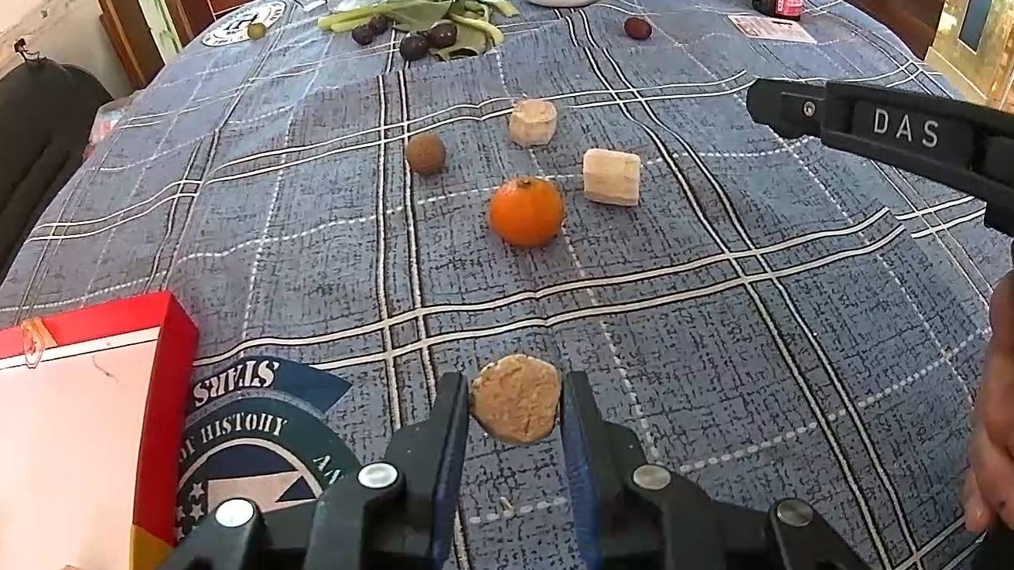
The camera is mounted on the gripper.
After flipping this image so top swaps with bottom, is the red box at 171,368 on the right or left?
left
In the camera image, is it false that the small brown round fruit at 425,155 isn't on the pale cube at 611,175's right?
no
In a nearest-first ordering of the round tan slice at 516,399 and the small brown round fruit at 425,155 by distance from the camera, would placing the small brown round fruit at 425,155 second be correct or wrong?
correct
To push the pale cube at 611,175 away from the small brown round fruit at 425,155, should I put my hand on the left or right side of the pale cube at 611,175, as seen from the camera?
left
